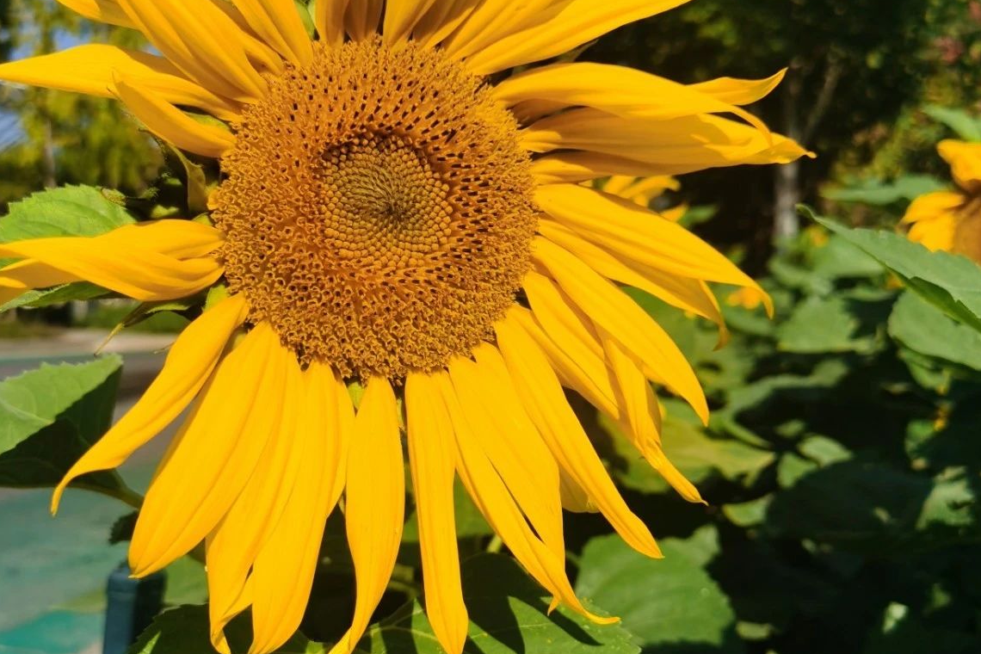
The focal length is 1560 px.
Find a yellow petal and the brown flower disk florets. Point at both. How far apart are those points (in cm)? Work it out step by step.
Yellow petal: at (254, 498), depth ≈ 42.7 cm
Brown flower disk florets: at (375, 209), depth ≈ 49.0 cm
Gap in the image plane ≈ 8.3 cm
Depth gap = 49.0 - 42.7 = 6.3 cm
Distance = sqrt(gap in the image plane^2 + depth gap^2) = sqrt(8.3^2 + 6.3^2) = 10.4 cm
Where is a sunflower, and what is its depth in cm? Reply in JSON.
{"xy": [381, 223], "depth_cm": 48.9}
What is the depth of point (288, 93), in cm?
46.4
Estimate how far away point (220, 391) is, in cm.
42.8
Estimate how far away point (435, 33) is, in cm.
47.5
